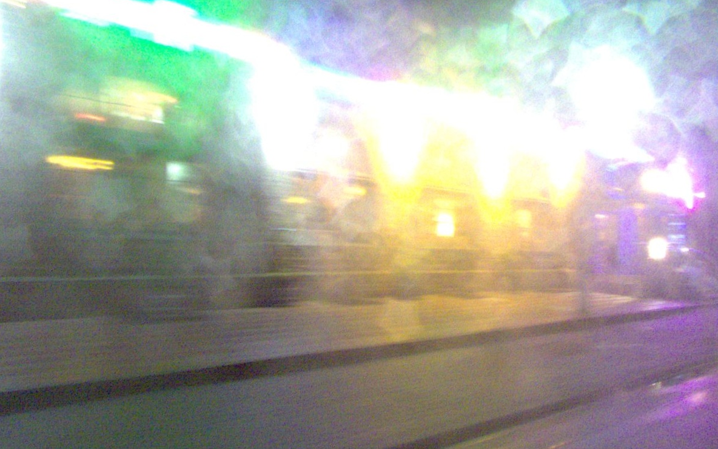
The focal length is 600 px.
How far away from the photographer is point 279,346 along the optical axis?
7600mm

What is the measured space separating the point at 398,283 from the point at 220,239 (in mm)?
5107

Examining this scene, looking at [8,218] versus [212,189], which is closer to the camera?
[8,218]

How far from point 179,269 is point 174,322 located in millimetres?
847

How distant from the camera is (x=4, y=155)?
8.27 meters

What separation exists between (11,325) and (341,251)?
6.94m

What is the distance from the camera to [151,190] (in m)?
10.2

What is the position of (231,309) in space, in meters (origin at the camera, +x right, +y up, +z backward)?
(-2.28, -1.45, -10.59)

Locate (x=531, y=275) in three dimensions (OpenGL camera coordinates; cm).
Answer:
(520, -151, -1845)

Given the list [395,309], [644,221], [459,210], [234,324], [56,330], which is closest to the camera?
[56,330]

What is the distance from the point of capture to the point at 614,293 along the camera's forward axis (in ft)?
57.4

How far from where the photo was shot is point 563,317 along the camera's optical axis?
12.0 meters

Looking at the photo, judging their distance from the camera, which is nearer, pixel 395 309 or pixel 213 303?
pixel 213 303

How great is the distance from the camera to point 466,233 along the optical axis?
17022 mm

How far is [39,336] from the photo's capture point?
7298mm

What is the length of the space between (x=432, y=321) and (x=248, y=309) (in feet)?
10.7

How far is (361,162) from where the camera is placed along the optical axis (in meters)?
14.4

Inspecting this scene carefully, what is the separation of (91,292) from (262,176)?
12.3 feet

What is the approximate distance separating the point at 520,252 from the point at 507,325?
7988 millimetres

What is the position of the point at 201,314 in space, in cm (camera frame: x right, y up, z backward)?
(-268, -147, -1003)

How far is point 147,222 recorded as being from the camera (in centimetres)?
1007

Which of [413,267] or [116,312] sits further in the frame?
[413,267]

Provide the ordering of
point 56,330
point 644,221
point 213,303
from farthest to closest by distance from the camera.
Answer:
point 644,221, point 213,303, point 56,330
